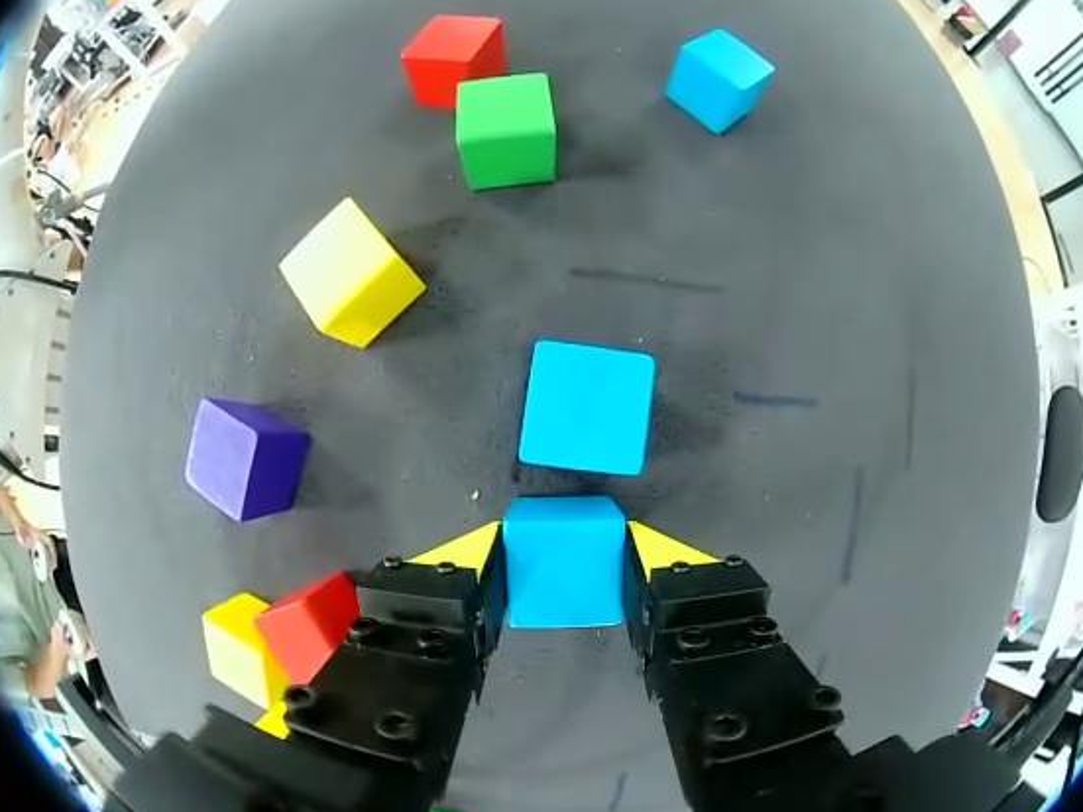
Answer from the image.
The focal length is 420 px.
The blue cube near [590, 392] is how far from the camera? It's about 9.8 cm away.
Edge to edge, how wide is the blue cube near [590, 392]? Somewhere near 2.9 cm.
